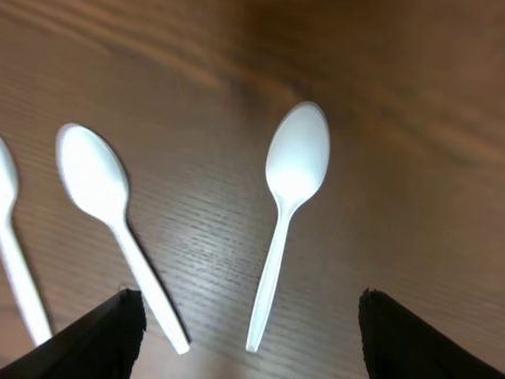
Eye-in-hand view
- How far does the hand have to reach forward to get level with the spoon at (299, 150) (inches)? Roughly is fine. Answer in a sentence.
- Along the gripper's pointing direction, the spoon at (299, 150) lies ahead of the fingertips by 5 inches.
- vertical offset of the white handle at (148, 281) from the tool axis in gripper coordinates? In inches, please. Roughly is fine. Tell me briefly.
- Move the gripper 4 inches down.
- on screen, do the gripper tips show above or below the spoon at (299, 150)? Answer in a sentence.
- The gripper tips appear below the spoon at (299, 150) in the 2D image.
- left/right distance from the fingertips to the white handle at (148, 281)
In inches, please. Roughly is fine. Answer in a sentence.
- The arm's lateral step to align the jaws with the white handle at (148, 281) is 3 inches left.
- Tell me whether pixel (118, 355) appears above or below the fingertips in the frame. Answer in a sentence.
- In the frame, pixel (118, 355) is below the fingertips.
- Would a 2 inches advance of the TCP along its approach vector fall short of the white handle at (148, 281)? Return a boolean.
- True
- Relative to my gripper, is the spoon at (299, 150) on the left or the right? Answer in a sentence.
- The side of the gripper that the spoon at (299, 150) is on is the right.
